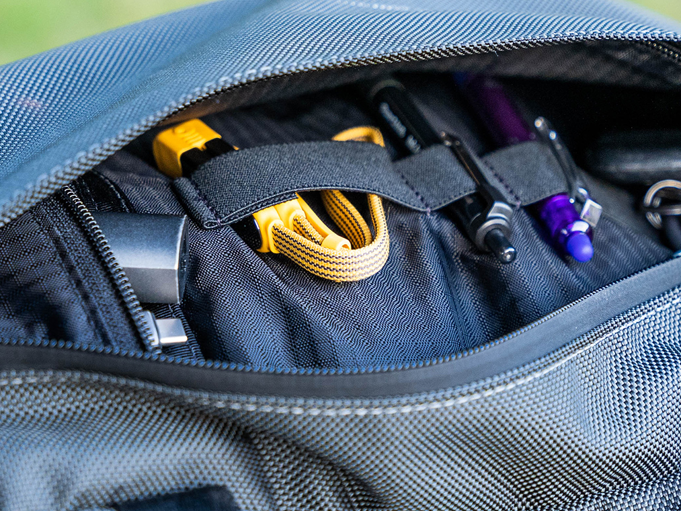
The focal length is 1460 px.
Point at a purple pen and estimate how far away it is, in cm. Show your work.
Position in the image: (517, 132)
Edge pixels: (477, 75), (591, 257)
Size in pixels = sqrt((591 - 477)^2 + (257 - 75)^2) = 215 px
Real size: about 8.1 cm
Depth = focal length * real size / size in pixels = 1460 * 8.1 / 215 = 55.0 cm
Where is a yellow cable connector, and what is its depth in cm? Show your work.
Position in the image: (295, 212)
Edge pixels: (157, 135), (384, 260)
Size in pixels = sqrt((384 - 157)^2 + (260 - 135)^2) = 259 px
Real size: about 9.0 cm
Depth = focal length * real size / size in pixels = 1460 * 9.0 / 259 = 50.7 cm
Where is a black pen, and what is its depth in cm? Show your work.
Position in the image: (465, 210)
Edge pixels: (380, 81), (515, 257)
Size in pixels = sqrt((515 - 380)^2 + (257 - 81)^2) = 222 px
Real size: about 8.2 cm
Depth = focal length * real size / size in pixels = 1460 * 8.2 / 222 = 53.9 cm
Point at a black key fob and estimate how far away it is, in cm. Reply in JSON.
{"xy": [661, 156], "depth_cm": 55.9}
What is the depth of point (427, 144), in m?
0.549
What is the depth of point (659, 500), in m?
0.487
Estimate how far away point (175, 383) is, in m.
0.435
